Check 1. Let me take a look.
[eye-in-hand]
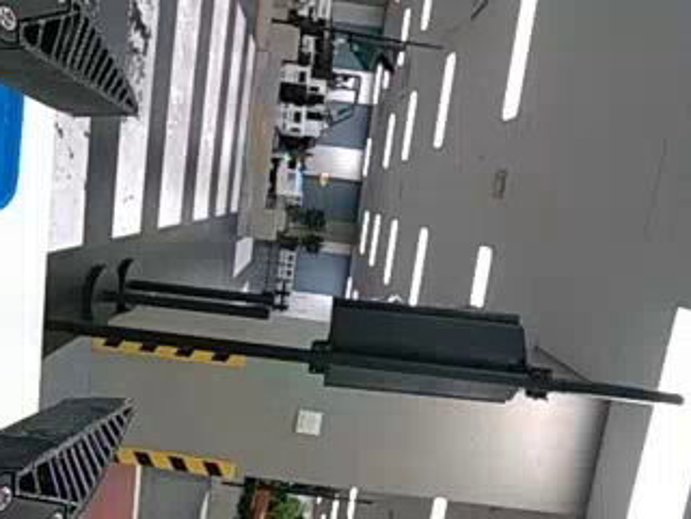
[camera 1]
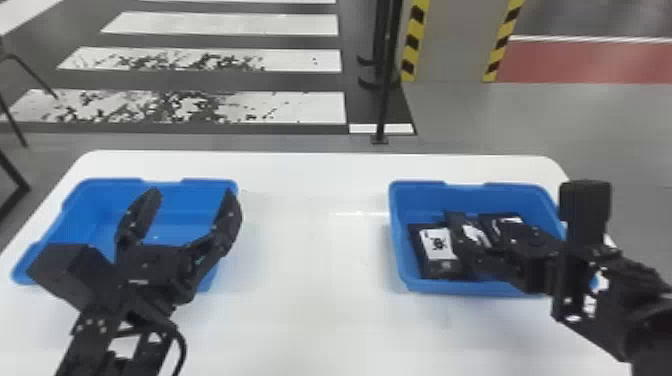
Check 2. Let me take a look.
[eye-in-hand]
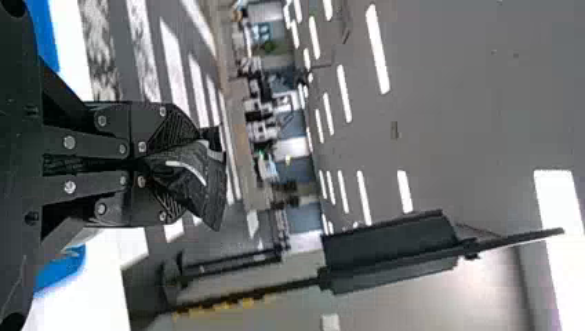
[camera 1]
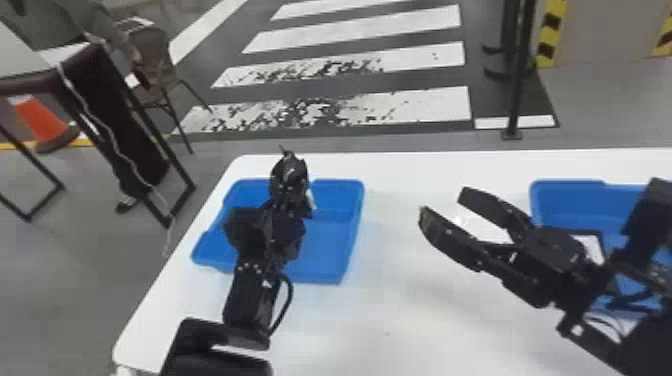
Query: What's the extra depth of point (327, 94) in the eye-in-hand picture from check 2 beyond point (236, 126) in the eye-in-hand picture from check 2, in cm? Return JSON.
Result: {"answer_cm": 131}
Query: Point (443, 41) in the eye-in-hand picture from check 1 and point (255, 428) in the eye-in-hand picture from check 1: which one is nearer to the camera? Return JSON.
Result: {"answer": "point (255, 428) in the eye-in-hand picture from check 1"}
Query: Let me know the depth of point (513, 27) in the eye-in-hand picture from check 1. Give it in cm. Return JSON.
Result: {"answer_cm": 436}
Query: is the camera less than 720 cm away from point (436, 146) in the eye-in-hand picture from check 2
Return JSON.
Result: {"answer": true}
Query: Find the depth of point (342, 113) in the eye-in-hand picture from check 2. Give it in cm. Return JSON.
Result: {"answer_cm": 684}
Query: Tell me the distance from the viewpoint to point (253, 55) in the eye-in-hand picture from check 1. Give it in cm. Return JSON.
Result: {"answer_cm": 588}
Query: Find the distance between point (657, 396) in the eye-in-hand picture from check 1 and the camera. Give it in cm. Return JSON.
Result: {"answer_cm": 168}
